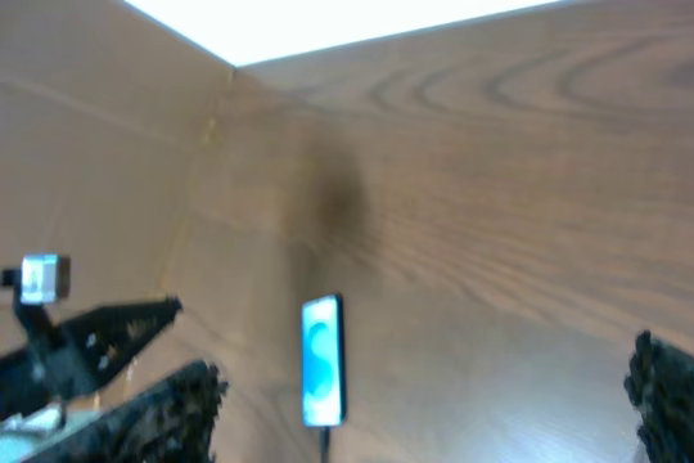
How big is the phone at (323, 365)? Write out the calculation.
True size ≈ 16.3 cm
Edge pixels: (323, 296), (323, 426)
Apparent size = 426 − 296 = 130 px
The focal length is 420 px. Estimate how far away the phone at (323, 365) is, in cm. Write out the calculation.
Distance = focal length × true size ÷ apparent size = 420 × 16.3 ÷ 130 = 52.7 cm
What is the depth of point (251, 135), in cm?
83.1
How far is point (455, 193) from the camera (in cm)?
49.2
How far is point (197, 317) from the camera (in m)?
0.789
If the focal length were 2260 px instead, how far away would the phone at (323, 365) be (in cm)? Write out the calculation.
Distance = focal length × true size ÷ apparent size = 2260 × 16.3 ÷ 130 = 283.4 cm
